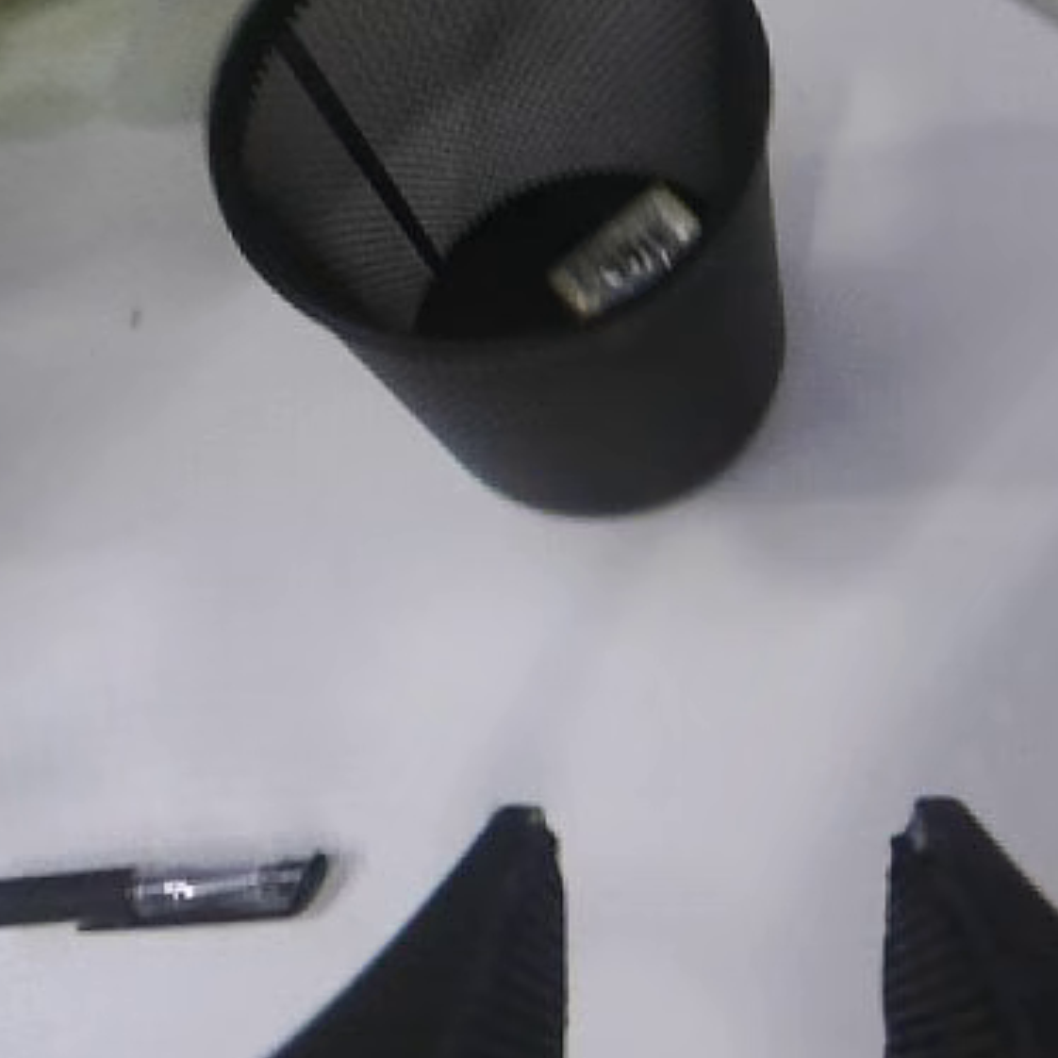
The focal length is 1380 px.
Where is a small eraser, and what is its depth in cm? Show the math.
Location: (618, 258)
Edge pixels: (566, 308), (687, 205)
Apparent size = sqrt((687 - 566)^2 + (308 - 205)^2) = 159 px
True size: about 3.4 cm
Depth = focal length * true size / apparent size = 1380 * 3.4 / 159 = 29.5 cm
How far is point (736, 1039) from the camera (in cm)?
26.7
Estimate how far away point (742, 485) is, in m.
0.292
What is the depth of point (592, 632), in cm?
28.7
